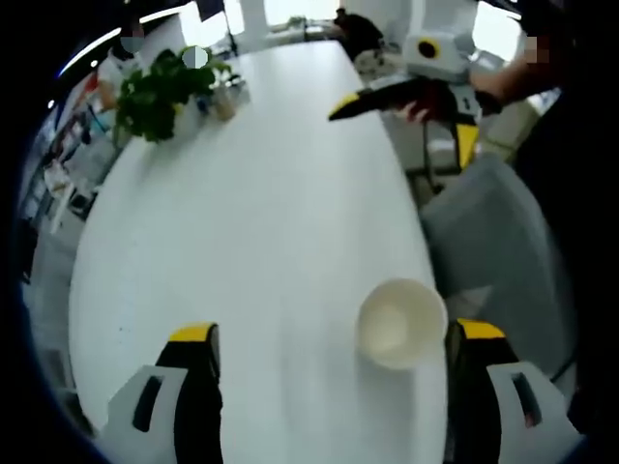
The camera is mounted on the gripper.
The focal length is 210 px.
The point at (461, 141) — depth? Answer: 13.5 centimetres
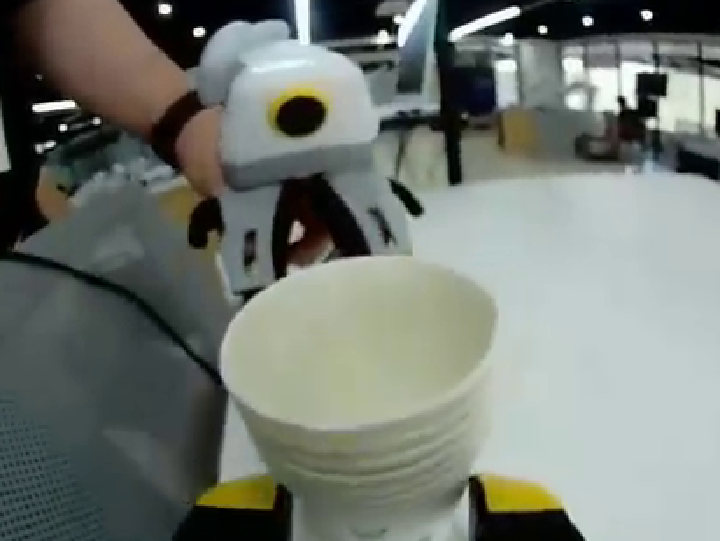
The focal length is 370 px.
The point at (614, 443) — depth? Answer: 14.8 centimetres
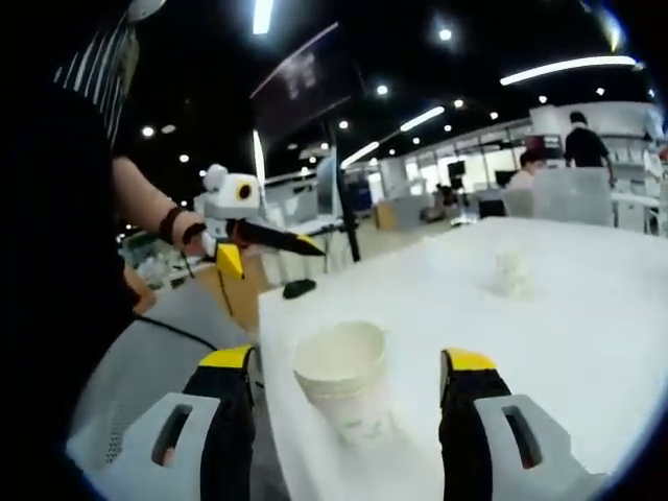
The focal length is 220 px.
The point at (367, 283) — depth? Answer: 55.0 centimetres
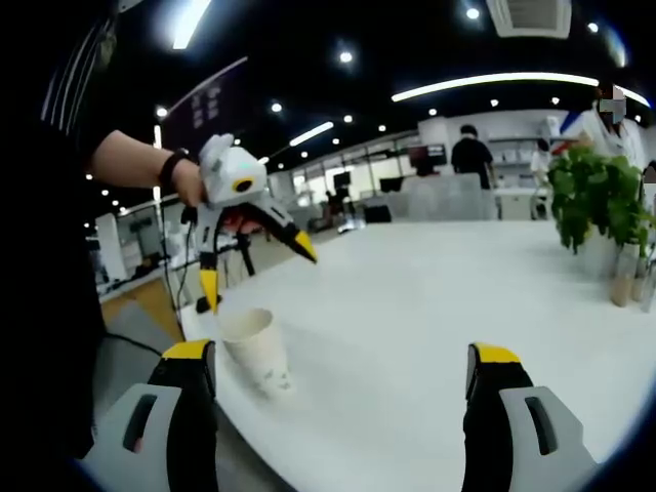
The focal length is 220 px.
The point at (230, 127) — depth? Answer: 61.9 centimetres
